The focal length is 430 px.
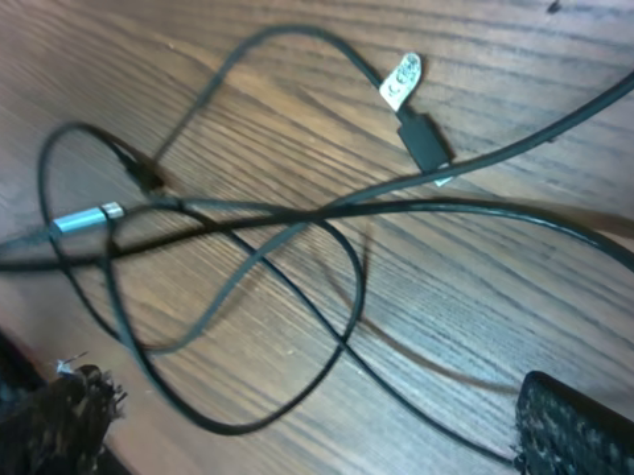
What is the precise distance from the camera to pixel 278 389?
0.814ft

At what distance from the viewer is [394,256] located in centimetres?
18.5

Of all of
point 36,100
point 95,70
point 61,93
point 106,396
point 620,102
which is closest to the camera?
point 106,396

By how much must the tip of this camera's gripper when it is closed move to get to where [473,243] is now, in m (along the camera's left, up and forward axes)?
(-0.060, 0.032, 0.070)

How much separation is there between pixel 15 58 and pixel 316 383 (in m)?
0.320

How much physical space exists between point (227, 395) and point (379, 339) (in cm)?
12.7

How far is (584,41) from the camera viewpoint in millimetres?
131

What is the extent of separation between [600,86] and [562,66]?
0.013 meters

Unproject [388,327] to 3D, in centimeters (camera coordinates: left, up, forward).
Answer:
(-3.3, -4.1, 19.6)

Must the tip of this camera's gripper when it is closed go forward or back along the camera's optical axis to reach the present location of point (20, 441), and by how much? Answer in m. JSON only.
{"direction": "back", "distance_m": 0.029}

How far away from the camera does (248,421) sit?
10.66 inches

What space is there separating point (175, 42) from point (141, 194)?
0.097m

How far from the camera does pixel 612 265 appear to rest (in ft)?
0.464

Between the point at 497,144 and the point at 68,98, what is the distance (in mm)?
281

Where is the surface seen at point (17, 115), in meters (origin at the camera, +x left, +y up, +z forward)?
(0.236, 0.096, 0.336)

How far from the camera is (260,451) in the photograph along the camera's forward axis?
27.2 centimetres

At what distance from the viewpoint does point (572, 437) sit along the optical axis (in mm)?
75

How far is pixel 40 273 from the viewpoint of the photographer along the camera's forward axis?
38.4 cm

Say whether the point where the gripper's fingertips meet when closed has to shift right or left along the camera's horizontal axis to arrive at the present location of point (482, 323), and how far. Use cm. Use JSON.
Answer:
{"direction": "right", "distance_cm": 6.6}

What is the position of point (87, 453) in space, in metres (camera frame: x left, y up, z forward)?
(0.045, -0.042, 0.084)

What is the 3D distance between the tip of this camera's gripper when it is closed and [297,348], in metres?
0.139

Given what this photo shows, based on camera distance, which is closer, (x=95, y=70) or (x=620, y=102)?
(x=620, y=102)

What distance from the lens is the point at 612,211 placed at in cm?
13.8

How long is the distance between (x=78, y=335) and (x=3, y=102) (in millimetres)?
203

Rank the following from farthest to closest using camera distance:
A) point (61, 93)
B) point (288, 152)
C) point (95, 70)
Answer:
point (61, 93), point (95, 70), point (288, 152)

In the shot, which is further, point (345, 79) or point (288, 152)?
point (288, 152)
